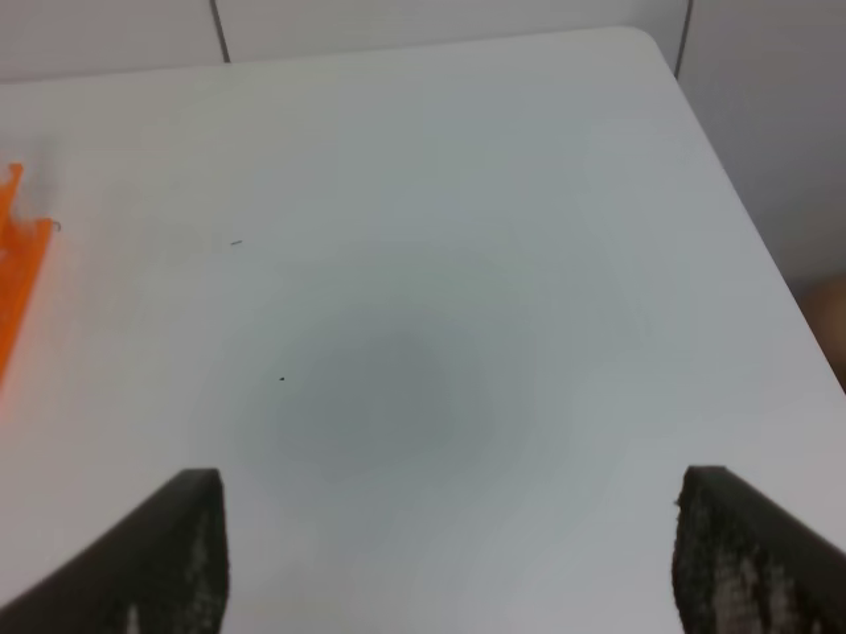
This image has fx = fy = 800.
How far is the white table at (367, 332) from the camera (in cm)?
47.9
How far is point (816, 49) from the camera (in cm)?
73.3
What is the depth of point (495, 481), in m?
0.417
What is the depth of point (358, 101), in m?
0.648
